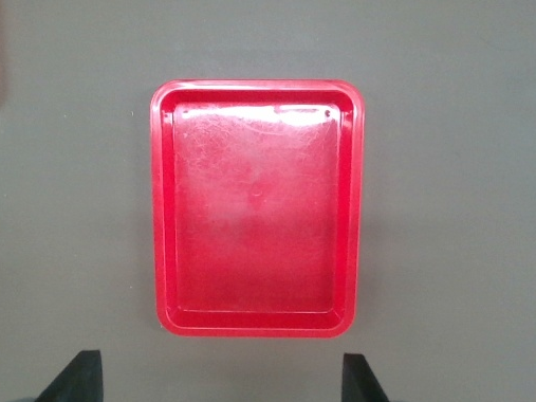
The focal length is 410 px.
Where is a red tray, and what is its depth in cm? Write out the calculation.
Position in the image: (258, 159)
Opposite edges: (257, 80), (257, 335)
Apparent size = 335 − 80 = 255 px
Real size ≈ 33.0 cm
Distance = focal length × real size ÷ apparent size = 410 × 33.0 ÷ 255 = 53.1 cm
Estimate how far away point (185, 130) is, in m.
0.537
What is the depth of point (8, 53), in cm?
52.8
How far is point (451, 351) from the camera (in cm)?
57.7
